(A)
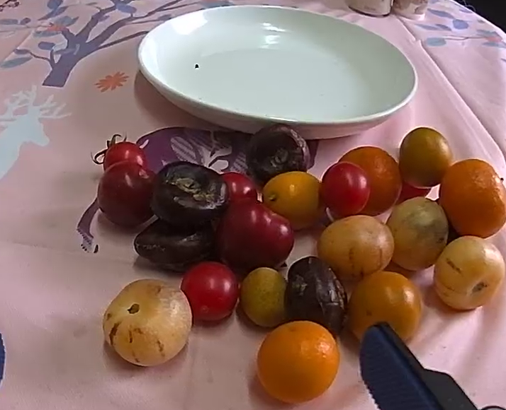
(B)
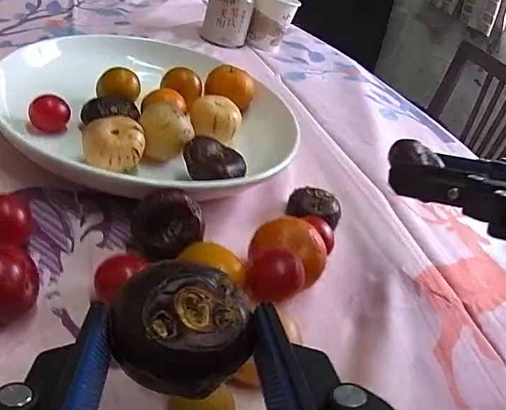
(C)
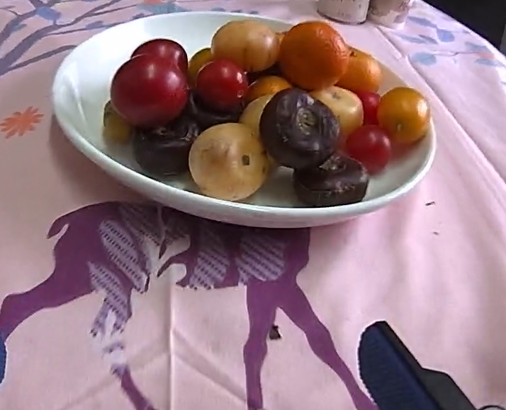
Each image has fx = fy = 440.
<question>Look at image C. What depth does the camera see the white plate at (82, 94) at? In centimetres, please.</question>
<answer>26.8 cm</answer>
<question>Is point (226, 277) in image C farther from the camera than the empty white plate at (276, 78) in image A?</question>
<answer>no</answer>
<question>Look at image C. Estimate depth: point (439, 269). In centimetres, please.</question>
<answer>23.3 cm</answer>
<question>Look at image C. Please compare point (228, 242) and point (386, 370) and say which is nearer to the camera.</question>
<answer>point (386, 370)</answer>
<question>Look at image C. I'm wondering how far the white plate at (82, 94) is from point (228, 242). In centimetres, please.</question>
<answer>14.4 cm</answer>
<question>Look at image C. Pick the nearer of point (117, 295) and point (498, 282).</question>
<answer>point (117, 295)</answer>
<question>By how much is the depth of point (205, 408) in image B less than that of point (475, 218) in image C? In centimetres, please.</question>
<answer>10.6 cm</answer>
